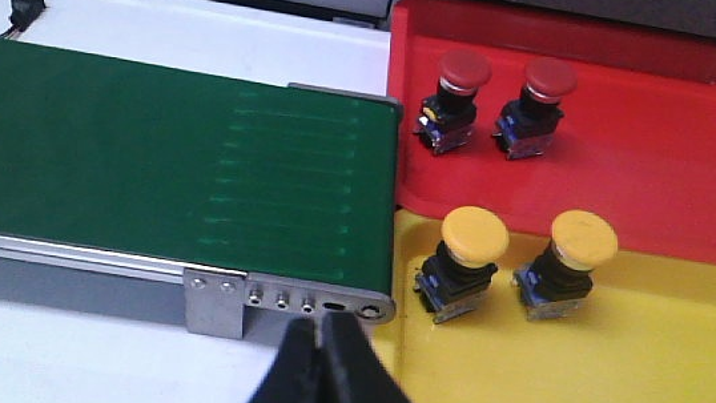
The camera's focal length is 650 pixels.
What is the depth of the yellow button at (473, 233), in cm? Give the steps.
True size ≈ 3.6 cm
Edge pixels: (461, 208), (488, 262)
Apparent size = √((488 − 461)² + (262 − 208)²) = 60 px
Depth = focal length × true size / apparent size = 650 × 3.6 / 60 = 39.0 cm
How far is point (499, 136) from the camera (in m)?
0.508
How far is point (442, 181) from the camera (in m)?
0.484
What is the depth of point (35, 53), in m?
0.427
